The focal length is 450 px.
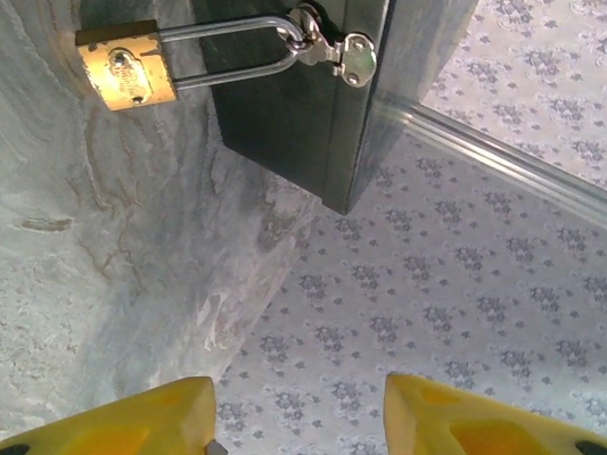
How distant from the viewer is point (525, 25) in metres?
0.579

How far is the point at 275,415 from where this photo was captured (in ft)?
2.153

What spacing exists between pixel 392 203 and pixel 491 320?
246 mm

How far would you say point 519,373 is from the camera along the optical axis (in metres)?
0.675

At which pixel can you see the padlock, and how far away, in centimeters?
(123, 66), 14.3 centimeters

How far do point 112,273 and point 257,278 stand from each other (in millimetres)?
276

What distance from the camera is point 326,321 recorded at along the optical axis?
707mm

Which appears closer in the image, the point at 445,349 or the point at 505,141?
the point at 445,349

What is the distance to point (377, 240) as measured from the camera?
2.475ft

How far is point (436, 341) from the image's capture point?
69.4 cm

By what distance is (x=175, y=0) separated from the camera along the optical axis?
173mm

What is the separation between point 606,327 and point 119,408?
809mm

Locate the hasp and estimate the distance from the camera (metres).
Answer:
(344, 56), 0.153 metres

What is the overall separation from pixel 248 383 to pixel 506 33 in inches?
24.19

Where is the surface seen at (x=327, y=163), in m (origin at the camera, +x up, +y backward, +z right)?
(0.031, -0.218, 0.011)

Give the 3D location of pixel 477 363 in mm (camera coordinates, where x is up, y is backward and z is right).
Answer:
(-207, -681, 264)

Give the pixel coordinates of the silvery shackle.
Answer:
[228, 39]

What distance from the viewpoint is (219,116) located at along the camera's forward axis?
245 millimetres

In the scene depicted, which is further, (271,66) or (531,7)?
(531,7)
